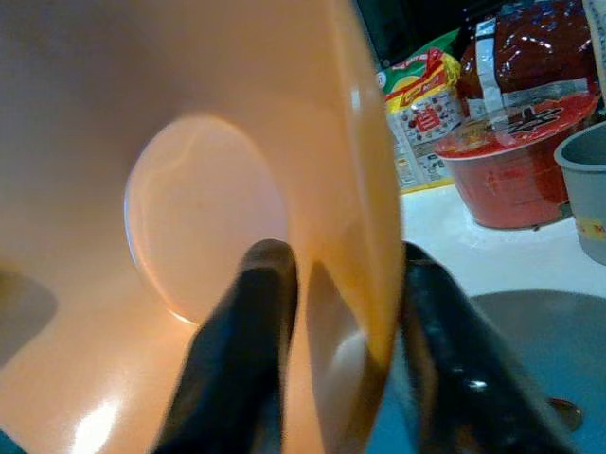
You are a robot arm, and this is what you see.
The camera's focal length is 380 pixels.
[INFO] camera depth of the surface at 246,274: 7 centimetres.
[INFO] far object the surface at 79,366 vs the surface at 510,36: The surface at 510,36.
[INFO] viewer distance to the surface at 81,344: 17 centimetres.
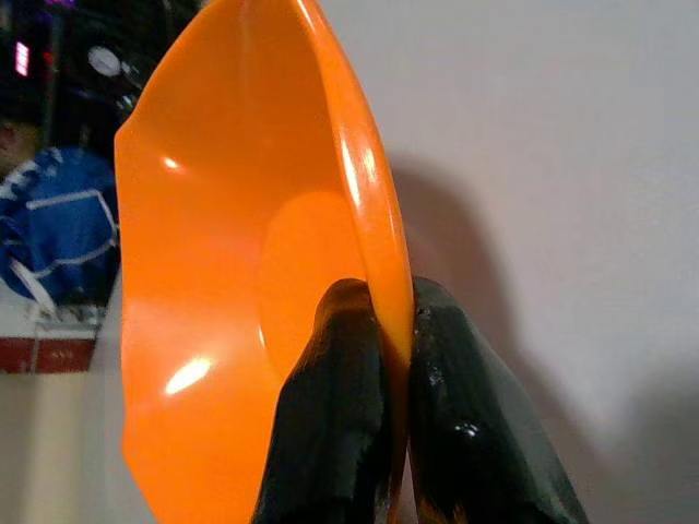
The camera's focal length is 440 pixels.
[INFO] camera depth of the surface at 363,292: 8 centimetres.
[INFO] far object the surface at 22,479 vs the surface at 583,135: The surface at 22,479.
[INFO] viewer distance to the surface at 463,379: 6 centimetres.
